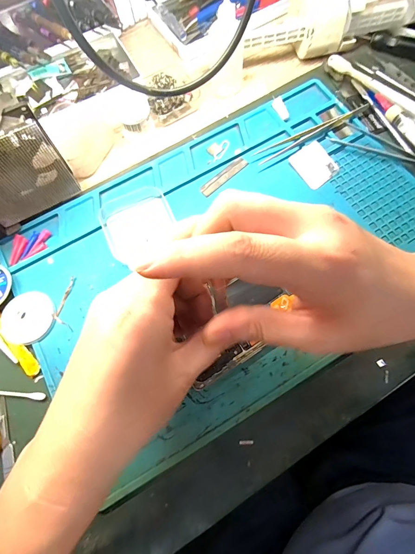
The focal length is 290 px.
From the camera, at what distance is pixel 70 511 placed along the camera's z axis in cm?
13.0

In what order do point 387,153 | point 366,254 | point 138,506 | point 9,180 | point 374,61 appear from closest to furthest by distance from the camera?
point 366,254 → point 138,506 → point 9,180 → point 387,153 → point 374,61

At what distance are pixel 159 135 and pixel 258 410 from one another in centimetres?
29.0

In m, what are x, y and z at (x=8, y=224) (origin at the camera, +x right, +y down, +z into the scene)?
(-0.186, -0.049, 0.274)

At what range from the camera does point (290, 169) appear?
0.290 meters

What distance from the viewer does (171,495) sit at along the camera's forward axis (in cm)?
21.0

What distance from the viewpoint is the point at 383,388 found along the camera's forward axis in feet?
0.739

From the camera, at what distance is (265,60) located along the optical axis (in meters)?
0.351

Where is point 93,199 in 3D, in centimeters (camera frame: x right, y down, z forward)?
(-11.2, -7.7, 28.8)

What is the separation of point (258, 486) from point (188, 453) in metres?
0.054

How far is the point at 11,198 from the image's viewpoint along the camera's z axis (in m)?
0.258

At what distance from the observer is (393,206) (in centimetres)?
27.5

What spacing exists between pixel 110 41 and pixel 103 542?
50.8 cm

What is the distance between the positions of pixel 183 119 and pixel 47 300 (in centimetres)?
23.7

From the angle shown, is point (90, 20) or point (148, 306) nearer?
point (148, 306)

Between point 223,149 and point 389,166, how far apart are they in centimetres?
16.4

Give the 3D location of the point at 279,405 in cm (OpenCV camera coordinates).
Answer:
(5.6, 9.9, 22.6)

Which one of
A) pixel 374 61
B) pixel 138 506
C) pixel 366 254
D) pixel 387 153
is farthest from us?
pixel 374 61

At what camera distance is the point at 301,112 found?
12.25 inches

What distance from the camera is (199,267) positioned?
0.395 ft

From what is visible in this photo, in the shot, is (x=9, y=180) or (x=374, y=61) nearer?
(x=9, y=180)

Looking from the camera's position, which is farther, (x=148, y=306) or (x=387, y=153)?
(x=387, y=153)

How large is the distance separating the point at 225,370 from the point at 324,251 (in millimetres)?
139
